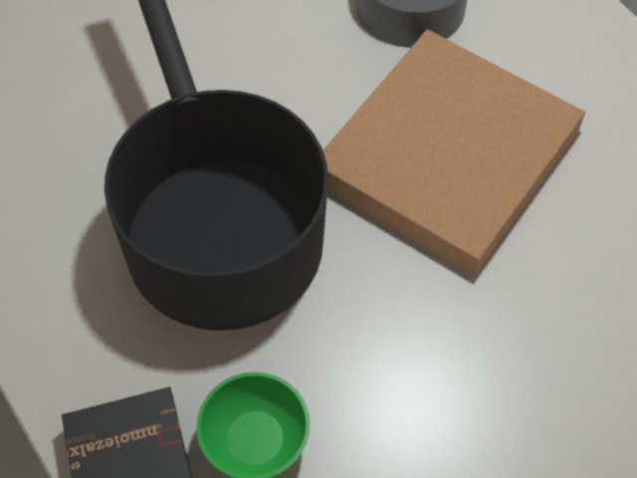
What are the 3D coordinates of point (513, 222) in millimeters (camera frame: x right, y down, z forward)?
(165, -14, 902)

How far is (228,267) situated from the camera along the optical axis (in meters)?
0.87

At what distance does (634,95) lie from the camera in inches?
38.34

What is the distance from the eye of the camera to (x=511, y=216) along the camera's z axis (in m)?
0.88

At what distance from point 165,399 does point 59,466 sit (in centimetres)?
9.3

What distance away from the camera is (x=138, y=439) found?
0.77 m

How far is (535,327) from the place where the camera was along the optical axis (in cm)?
85.2

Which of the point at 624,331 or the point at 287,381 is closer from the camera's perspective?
the point at 287,381

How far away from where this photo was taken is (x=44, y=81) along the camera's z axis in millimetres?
976

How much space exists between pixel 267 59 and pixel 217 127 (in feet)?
0.44

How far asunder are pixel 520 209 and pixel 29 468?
3.357ft

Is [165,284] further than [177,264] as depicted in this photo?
No

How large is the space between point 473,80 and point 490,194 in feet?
0.40

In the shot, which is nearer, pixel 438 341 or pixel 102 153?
pixel 438 341

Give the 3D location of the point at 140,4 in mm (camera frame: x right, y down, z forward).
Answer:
(-147, -194, 884)

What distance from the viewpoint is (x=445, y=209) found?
87.5 centimetres

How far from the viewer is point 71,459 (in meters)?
0.77
